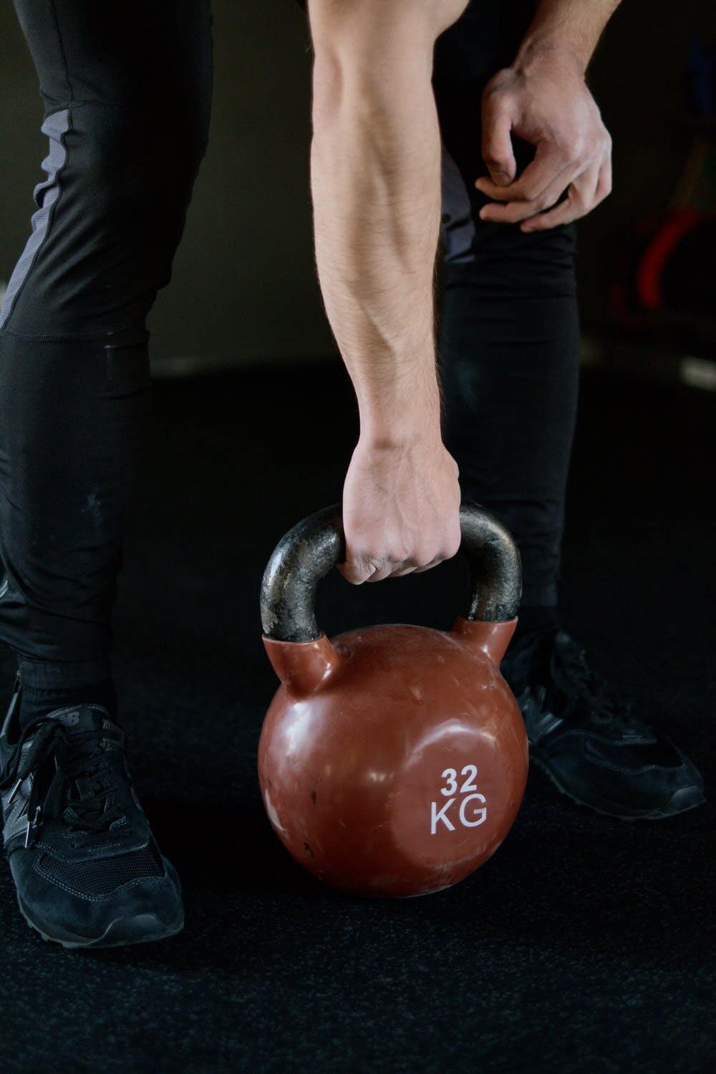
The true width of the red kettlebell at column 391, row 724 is 0.19m.
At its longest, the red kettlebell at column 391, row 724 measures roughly 0.29m.
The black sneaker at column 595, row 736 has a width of 0.09m.
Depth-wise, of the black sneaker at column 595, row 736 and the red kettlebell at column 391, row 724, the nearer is the red kettlebell.
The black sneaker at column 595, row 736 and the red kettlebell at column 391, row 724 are 0.30m apart.
